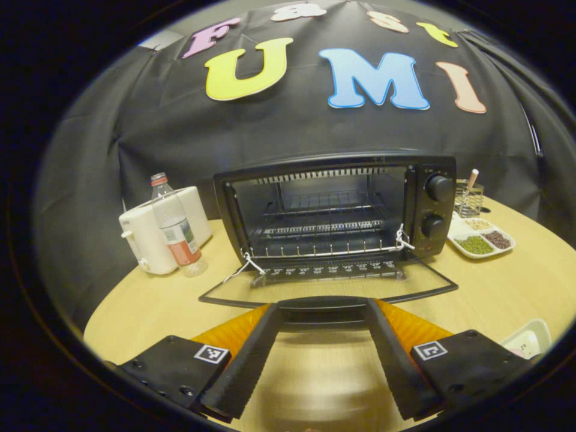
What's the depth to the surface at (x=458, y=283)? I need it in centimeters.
17.8 centimeters

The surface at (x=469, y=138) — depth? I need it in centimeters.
40.8 centimeters

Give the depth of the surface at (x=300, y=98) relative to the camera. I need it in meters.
0.496 meters

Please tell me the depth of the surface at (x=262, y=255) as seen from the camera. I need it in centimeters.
32.4 centimeters

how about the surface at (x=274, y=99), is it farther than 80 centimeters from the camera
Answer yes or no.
no

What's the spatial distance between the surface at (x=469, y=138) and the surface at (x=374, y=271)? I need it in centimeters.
69.4 centimeters

